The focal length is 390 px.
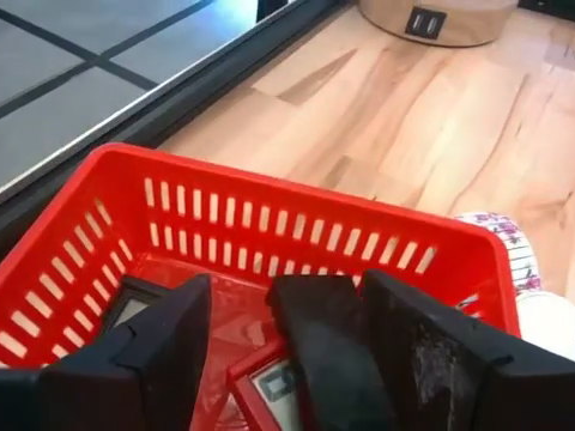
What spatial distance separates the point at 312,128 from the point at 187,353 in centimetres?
20.4

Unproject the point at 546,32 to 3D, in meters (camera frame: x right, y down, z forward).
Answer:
(0.245, -0.174, 0.389)

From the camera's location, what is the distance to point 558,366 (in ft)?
0.196

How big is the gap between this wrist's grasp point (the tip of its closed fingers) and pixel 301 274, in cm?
5.3

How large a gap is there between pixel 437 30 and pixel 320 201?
276 millimetres

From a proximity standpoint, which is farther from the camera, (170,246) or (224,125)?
(224,125)

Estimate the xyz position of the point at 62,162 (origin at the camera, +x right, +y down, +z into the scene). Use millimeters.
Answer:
(-117, -28, 192)

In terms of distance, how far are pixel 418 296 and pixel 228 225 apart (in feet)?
0.286

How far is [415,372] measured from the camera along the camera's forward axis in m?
0.080

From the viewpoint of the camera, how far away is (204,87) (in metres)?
0.255

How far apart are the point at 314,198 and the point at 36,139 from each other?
1634 mm

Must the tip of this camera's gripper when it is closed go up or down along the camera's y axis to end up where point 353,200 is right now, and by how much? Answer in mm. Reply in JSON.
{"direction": "up", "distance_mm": 25}

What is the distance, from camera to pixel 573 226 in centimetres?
22.7

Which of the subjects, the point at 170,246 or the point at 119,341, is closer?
the point at 119,341

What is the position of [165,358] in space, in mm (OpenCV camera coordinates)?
(-21, 24, 64)

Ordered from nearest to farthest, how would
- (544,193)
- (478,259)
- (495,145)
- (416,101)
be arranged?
(478,259) → (544,193) → (495,145) → (416,101)

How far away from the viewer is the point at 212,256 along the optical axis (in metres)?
0.178

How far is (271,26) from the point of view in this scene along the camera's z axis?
315 mm

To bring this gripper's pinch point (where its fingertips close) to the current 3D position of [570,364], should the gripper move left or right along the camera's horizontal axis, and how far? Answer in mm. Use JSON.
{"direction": "right", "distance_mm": 42}

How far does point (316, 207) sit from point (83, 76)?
194.1 cm

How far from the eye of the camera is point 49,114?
1515 mm

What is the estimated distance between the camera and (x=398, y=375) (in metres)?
0.087

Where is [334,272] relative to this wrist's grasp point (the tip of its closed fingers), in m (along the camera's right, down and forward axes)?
(0.018, 0.003, 0.049)

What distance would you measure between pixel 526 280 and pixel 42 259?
17.8 cm

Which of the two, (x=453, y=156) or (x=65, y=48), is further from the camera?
(x=65, y=48)

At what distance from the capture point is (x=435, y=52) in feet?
1.132

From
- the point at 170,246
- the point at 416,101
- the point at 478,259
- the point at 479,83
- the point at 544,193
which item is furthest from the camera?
the point at 479,83
